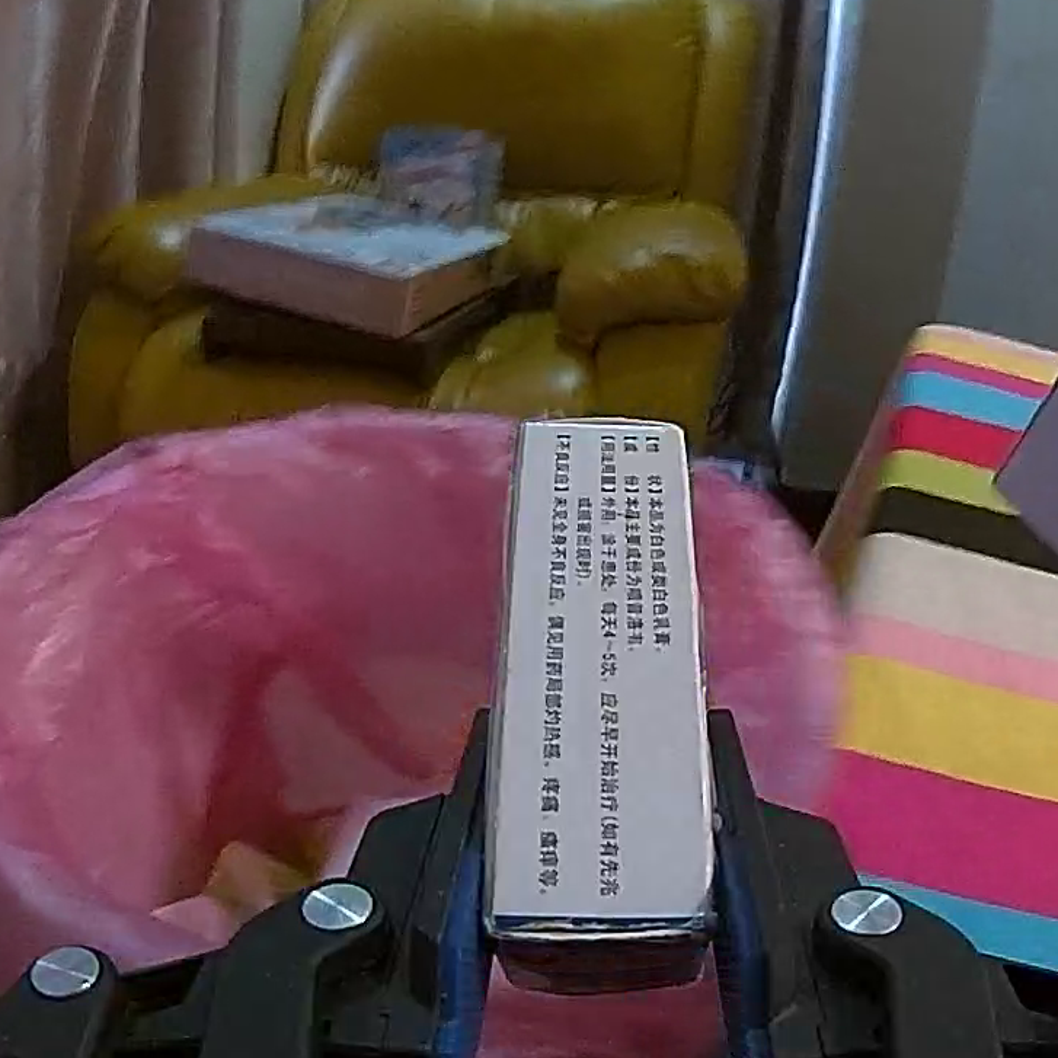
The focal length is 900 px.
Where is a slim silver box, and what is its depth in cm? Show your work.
Pixel: (597, 738)
Edge pixels: (494, 705), (705, 705)
Span in the image = 705 - 494 = 211 px
True span ~ 2.5 cm
Depth = focal length * true span / span in the image = 900 * 2.5 / 211 = 10.7 cm
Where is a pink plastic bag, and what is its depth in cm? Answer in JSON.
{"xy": [240, 633], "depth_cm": 30.5}
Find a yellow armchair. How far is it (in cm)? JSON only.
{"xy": [613, 88], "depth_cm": 137.4}
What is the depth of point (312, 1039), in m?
0.062
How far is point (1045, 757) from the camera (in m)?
0.242
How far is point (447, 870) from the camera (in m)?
0.085
